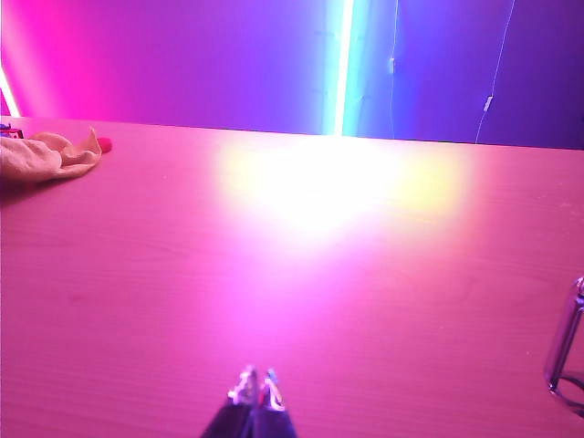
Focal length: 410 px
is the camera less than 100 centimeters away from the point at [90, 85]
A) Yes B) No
B
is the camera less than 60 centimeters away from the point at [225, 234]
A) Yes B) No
A
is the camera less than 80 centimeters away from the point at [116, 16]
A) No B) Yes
A
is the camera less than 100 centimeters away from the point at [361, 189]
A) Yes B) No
A
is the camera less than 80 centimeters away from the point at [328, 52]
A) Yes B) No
B
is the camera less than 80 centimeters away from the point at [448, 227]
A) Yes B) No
A
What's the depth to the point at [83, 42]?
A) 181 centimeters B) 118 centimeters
A
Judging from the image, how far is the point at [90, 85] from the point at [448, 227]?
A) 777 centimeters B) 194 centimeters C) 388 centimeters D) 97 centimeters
B
